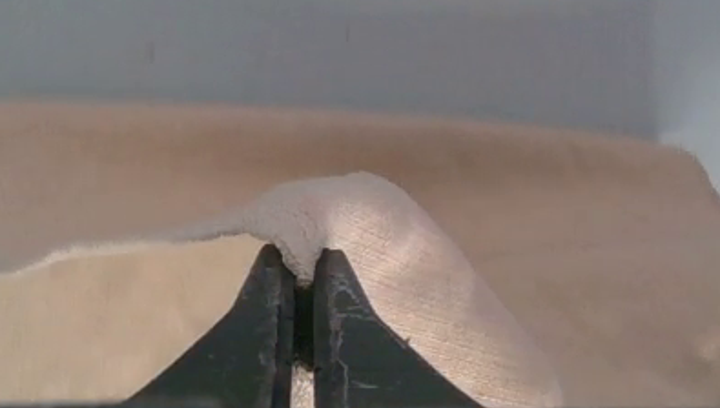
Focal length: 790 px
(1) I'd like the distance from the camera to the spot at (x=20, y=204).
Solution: roughly 287 mm
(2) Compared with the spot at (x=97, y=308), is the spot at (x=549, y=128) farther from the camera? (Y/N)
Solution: Y
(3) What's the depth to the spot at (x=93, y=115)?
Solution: roughly 306 mm
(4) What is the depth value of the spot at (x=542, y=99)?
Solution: roughly 483 mm
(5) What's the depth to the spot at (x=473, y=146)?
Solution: roughly 418 mm
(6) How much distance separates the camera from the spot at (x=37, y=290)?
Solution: roughly 305 mm
